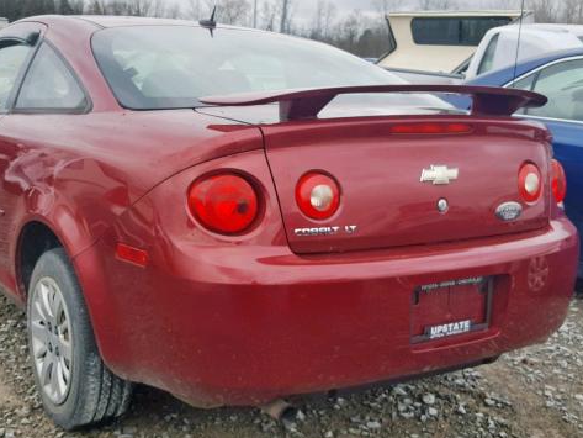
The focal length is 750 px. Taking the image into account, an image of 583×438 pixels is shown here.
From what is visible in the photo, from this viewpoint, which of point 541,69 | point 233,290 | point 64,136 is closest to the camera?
point 233,290

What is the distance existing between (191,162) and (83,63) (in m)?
0.94

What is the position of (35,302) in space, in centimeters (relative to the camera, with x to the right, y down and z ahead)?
(-96, 31, 276)

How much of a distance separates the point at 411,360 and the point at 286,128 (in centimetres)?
77

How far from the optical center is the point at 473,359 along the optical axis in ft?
7.89

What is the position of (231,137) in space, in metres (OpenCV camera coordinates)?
(-0.17, -0.23, 2.07)

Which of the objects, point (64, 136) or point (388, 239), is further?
point (64, 136)

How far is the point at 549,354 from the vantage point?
356 cm

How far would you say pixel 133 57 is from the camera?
9.12 feet

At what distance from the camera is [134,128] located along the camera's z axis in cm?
233

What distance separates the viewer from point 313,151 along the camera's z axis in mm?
2113

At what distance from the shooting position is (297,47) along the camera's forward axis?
134 inches

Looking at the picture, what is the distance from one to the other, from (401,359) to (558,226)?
2.76ft

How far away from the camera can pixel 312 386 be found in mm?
2109

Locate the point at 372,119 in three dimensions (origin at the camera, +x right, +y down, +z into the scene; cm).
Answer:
(24, -30, 222)

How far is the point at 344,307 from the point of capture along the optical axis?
2.07 metres

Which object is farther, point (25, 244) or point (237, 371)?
point (25, 244)

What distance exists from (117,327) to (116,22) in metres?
1.44

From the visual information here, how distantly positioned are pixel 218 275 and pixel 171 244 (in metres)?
0.16

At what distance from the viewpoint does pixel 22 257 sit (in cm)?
294

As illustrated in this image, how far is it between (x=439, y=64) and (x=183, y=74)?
34.1ft

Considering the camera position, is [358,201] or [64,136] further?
[64,136]

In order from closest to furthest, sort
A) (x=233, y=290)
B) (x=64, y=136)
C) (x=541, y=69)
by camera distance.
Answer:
(x=233, y=290)
(x=64, y=136)
(x=541, y=69)
